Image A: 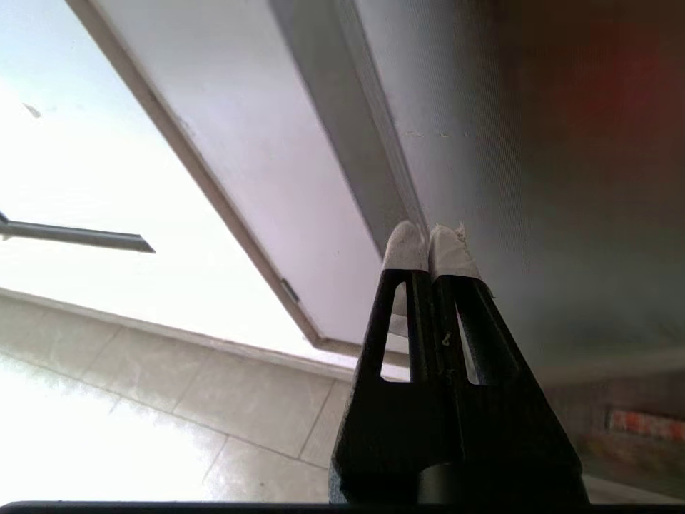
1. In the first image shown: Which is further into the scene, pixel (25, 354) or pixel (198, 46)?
Checking pixel (25, 354) against pixel (198, 46), the farther from the camera turns out to be pixel (25, 354).
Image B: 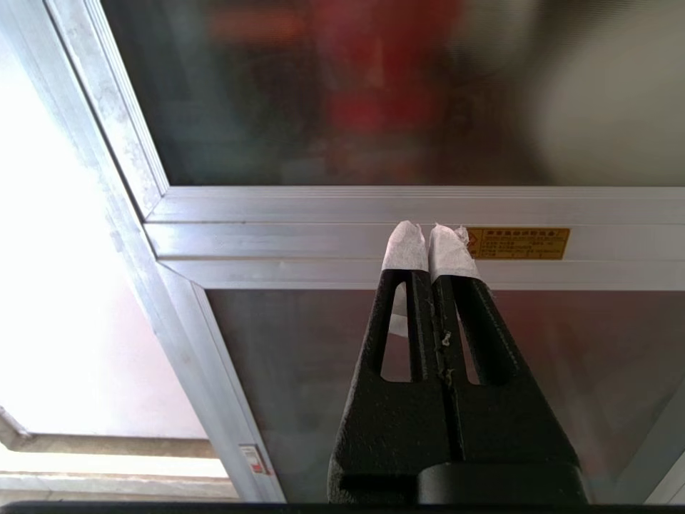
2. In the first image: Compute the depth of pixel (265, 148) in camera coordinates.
The range from the camera to pixel (265, 148) is 0.94 m.
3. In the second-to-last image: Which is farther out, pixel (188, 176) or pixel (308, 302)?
Out of pixel (188, 176) and pixel (308, 302), the one further from the camera is pixel (308, 302).
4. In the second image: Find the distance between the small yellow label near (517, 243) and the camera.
The image puts the small yellow label near (517, 243) at a depth of 0.38 m.
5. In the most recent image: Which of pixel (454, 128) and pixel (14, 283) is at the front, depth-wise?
Between pixel (14, 283) and pixel (454, 128), the nearer to the camera turns out to be pixel (454, 128).
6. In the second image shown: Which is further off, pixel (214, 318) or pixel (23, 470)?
Of the two, pixel (214, 318) and pixel (23, 470), the farther is pixel (23, 470).
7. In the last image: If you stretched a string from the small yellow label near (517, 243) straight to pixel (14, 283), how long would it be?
The distance separating the small yellow label near (517, 243) and pixel (14, 283) is roughly 0.81 m.
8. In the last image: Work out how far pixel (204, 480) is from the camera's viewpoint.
The distance between the lens and pixel (204, 480) is 1.16 m.
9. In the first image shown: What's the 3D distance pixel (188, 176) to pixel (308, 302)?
Going straight from pixel (188, 176) to pixel (308, 302) covers 0.50 m.
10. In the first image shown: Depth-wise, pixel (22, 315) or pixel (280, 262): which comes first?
Comparing how far pixel (22, 315) and pixel (280, 262) are from the camera, the nearer is pixel (280, 262).
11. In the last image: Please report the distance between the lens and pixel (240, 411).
Judging by eye, pixel (240, 411) is 0.59 m from the camera.
